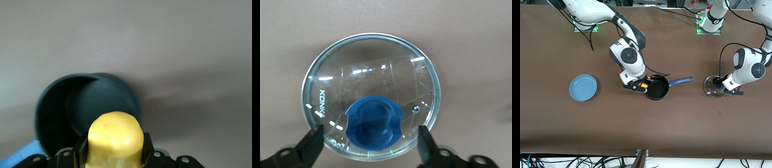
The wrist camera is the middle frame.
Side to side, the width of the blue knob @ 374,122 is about 59 mm.
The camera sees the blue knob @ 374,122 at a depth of 189 mm.
